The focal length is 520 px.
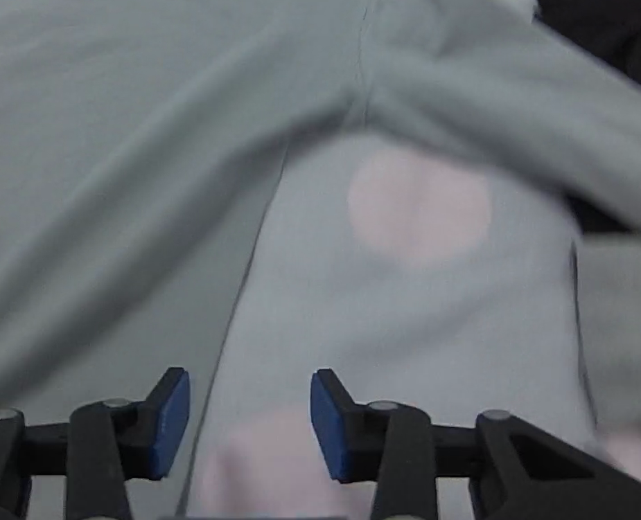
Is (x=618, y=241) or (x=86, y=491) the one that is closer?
(x=86, y=491)

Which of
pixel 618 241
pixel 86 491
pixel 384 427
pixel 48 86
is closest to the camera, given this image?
pixel 86 491

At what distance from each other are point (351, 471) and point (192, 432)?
0.13 m

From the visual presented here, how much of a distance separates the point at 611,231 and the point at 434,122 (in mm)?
116

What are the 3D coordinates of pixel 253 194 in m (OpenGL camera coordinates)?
(-0.033, 0.033, -0.257)

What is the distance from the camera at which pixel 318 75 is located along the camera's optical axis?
0.990ft

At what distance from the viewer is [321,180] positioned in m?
0.27

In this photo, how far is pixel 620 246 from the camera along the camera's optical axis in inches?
9.21

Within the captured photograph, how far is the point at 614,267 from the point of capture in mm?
232

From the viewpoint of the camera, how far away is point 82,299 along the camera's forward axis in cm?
22.5

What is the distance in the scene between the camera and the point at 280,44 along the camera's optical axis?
1.035 ft

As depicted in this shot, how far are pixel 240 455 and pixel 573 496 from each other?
0.16m

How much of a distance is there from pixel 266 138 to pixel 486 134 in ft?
0.40

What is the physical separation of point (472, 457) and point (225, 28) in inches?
12.57

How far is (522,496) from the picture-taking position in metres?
0.06

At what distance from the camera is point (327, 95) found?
29.3cm

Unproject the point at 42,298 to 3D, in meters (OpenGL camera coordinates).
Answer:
(-0.134, -0.019, -0.225)

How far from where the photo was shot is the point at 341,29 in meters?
0.32

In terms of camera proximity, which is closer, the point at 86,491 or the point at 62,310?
the point at 86,491

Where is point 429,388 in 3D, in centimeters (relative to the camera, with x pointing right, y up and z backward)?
(4.9, -5.6, -22.0)

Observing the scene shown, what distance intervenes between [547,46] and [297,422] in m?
0.27

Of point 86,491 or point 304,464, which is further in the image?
point 304,464

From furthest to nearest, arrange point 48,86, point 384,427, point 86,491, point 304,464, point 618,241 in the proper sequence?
point 48,86
point 618,241
point 304,464
point 384,427
point 86,491
